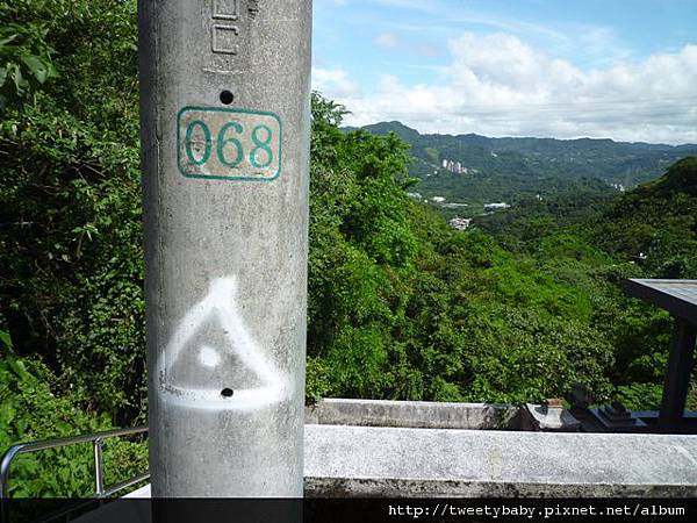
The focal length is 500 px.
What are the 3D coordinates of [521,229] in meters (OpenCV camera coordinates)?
(24.76, -4.59, 71.81)

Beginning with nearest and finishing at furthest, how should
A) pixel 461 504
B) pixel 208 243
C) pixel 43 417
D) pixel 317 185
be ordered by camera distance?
pixel 208 243, pixel 461 504, pixel 43 417, pixel 317 185

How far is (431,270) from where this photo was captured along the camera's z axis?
2056 cm

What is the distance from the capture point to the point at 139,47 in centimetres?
110

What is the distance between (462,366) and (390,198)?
20.9 feet

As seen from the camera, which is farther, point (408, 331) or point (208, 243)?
point (408, 331)

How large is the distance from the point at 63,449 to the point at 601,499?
14.3ft

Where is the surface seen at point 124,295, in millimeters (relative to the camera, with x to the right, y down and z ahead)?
(-3148, 482, 7043)

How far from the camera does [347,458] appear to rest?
2.31 metres

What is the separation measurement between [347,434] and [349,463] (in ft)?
0.86

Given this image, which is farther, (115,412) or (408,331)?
(408,331)

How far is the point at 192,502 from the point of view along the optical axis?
1.19 meters

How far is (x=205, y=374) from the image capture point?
1146 millimetres

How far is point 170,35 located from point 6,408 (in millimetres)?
4036

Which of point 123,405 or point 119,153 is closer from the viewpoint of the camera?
point 119,153

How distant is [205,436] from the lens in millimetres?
1162

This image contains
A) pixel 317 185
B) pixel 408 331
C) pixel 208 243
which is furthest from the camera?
pixel 408 331

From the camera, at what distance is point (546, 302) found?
66.8 ft

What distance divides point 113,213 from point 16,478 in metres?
3.33

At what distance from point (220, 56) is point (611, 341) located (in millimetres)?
14948

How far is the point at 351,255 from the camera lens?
1123 centimetres

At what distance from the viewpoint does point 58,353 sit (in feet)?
24.7

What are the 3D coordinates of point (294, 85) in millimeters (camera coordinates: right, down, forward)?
(-123, -400, 1138)
